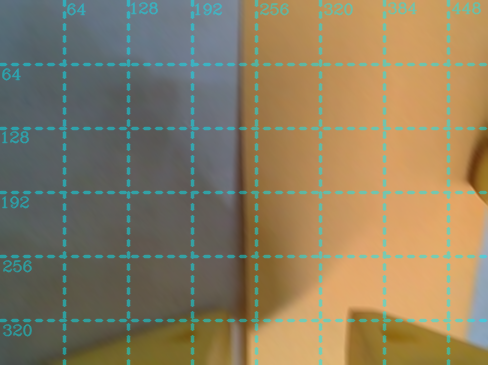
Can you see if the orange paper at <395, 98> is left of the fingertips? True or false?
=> false
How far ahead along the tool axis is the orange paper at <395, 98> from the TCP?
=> 3.3 cm
